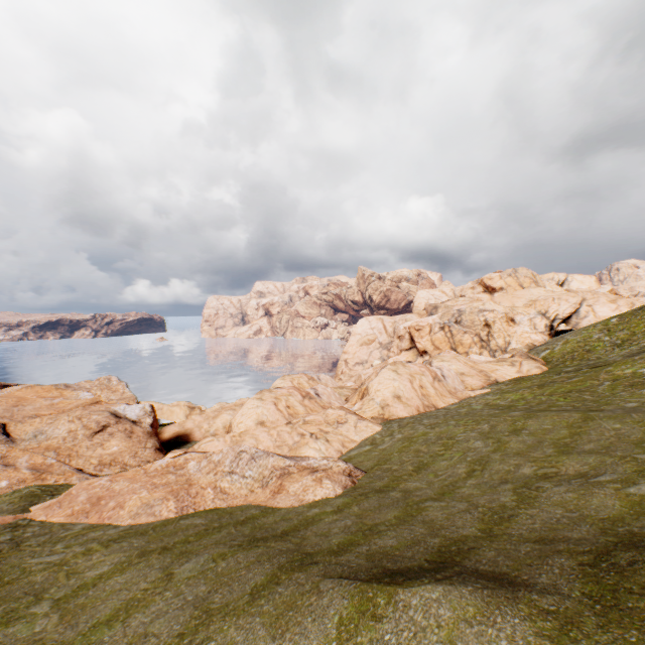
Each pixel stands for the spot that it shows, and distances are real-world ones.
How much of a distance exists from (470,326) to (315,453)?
196 ft

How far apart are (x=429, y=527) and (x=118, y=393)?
67.4 meters

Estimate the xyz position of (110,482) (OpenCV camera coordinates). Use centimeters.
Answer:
(-1260, 949, 1916)

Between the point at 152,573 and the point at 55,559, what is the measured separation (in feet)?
19.4

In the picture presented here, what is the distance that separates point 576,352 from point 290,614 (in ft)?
207

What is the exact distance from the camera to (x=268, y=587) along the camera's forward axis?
784 cm

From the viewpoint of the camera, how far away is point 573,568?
6500 millimetres

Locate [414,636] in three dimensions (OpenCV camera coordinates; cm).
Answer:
(144, 491, 504)

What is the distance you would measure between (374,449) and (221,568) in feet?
53.0

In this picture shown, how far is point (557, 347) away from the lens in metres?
57.8

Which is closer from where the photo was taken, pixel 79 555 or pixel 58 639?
pixel 58 639

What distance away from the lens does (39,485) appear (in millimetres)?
23734

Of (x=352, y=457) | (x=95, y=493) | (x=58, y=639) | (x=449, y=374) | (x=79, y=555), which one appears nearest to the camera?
(x=58, y=639)

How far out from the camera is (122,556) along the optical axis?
12164mm

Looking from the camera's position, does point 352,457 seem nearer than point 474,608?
No

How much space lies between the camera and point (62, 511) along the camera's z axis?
17.6m

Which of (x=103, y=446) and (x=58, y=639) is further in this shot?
(x=103, y=446)

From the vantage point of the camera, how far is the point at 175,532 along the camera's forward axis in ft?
45.1

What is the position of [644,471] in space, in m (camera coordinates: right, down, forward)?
(11.47, 5.30, 11.49)

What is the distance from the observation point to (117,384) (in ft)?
212

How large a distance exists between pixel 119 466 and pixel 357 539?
2797 cm

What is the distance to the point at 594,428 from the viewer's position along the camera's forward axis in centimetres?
1764

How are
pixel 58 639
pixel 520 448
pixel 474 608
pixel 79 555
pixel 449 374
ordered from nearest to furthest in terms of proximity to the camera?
pixel 474 608 < pixel 58 639 < pixel 79 555 < pixel 520 448 < pixel 449 374
